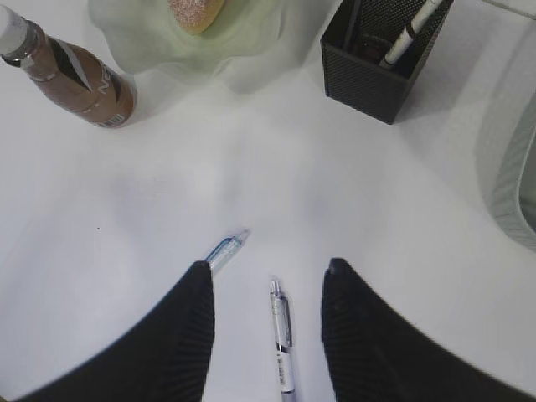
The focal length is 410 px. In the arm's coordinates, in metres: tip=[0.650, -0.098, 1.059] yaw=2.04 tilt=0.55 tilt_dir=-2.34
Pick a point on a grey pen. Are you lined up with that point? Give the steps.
Grey pen: pixel (278, 297)
Going straight down, the gripper lands at: (317, 235)
Error right in the picture ~ -0.036 m
Error up in the picture ~ -0.056 m
Picture right, in the arm's axes = (cos(yaw), sin(yaw)) = (cos(2.04), sin(2.04)) = (-0.452, 0.892)
Picture up, in the arm's axes = (-sin(yaw), cos(yaw)) = (-0.892, -0.452)
Move = error right * picture right + error up * picture up = -0.036 * (-0.452, 0.892) + (-0.056) * (-0.892, -0.452) = (0.066, -0.007) m
New position = tip + move = (0.650, -0.098) + (0.066, -0.007) = (0.716, -0.105) m
Length of the move = sqrt(0.066**2 + (-0.007)**2) = 0.066 m
Lined up (within 0.02 m)? 0.066 >= 0.02, so no
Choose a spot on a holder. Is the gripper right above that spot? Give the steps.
Holder: pixel (373, 90)
Going straight down, the gripper lands at: (317, 235)
Error right in the picture ~ 0.050 m
Error up in the picture ~ 0.121 m
Picture right, in the arm's axes = (cos(yaw), sin(yaw)) = (cos(2.04), sin(2.04)) = (-0.452, 0.892)
Picture up, in the arm's axes = (-sin(yaw), cos(yaw)) = (-0.892, -0.452)
Move = error right * picture right + error up * picture up = 0.050 * (-0.452, 0.892) + 0.121 * (-0.892, -0.452) = (-0.131, -0.010) m
New position = tip + move = (0.650, -0.098) + (-0.131, -0.010) = (0.519, -0.108) m
Length of the move = sqrt((-0.131)**2 + (-0.010)**2) = 0.131 m
Lined up (within 0.02 m)? 0.131 >= 0.02, so no
